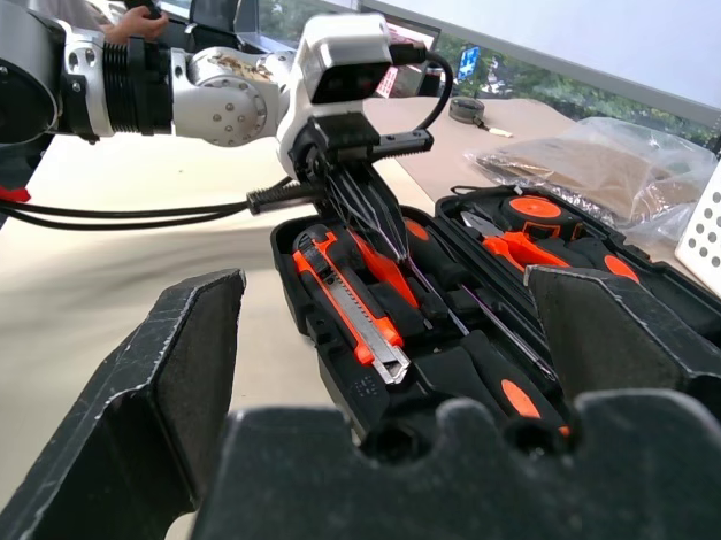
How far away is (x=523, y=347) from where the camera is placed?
0.28 meters

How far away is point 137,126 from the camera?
295 mm

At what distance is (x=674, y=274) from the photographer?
364 mm

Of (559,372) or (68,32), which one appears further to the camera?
(68,32)

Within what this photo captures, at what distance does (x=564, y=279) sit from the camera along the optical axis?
0.288 feet

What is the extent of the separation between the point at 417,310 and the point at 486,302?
52 millimetres

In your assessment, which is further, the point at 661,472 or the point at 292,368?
the point at 292,368

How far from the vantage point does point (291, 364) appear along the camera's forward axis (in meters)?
0.32

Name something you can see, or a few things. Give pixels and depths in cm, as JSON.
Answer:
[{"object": "open tool case", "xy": [339, 364], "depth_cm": 26.6}, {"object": "screwdrivers", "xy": [499, 382], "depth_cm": 25.4}]

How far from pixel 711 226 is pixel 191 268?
1.440 ft

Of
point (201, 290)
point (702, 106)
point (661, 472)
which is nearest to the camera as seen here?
point (661, 472)

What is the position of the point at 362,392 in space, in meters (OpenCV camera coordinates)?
(0.001, 0.068, 0.251)

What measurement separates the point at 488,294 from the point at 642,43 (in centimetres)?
71.1

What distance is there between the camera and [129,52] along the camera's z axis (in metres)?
0.28

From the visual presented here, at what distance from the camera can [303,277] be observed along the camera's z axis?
12.43 inches

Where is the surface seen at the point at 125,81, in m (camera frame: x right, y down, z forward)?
(-0.145, -0.117, 0.276)

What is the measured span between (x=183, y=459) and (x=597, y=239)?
1.326ft

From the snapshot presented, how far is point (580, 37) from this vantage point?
0.85m
